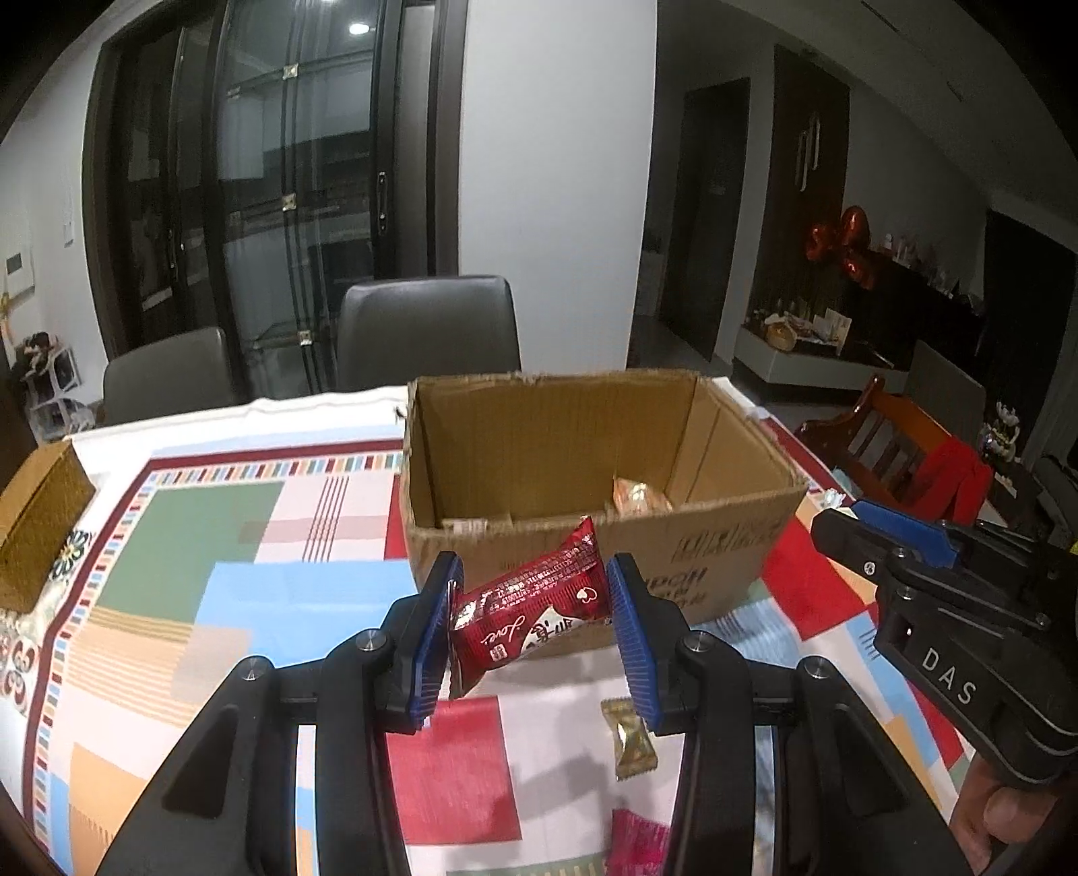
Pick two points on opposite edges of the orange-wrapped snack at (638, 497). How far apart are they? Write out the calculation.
Real size ~ 4.7 cm
Opposite edges: (612, 497), (666, 497)
Size in the image = 666 - 612 = 54 px
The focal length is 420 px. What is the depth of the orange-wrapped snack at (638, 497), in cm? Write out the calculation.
Depth = focal length * real size / size in the image = 420 * 4.7 / 54 = 36.6 cm
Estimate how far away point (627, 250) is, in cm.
120.3
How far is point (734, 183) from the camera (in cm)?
201.7
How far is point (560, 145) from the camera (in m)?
0.970
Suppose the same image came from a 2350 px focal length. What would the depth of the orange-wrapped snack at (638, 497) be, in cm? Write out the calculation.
Depth = focal length * real size / size in the image = 2350 * 4.7 / 54 = 204.5 cm
